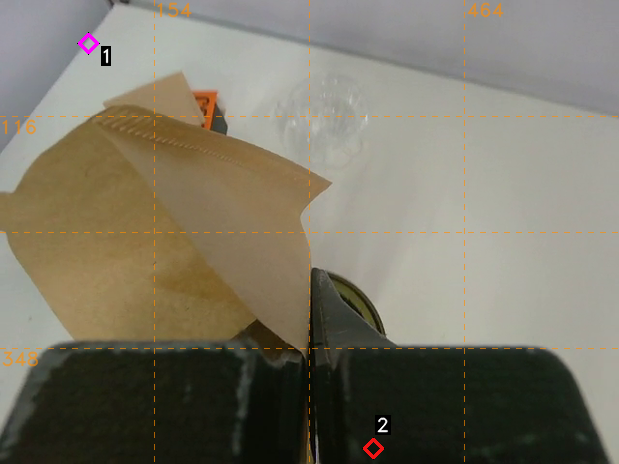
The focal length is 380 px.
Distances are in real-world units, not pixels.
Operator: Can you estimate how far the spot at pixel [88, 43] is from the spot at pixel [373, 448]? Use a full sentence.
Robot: The spot at pixel [373, 448] and the spot at pixel [88, 43] are 81.1 cm apart.
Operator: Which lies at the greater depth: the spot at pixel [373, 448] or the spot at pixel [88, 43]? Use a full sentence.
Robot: Checking the spot at pixel [373, 448] against the spot at pixel [88, 43], the farther from the camera turns out to be the spot at pixel [88, 43].
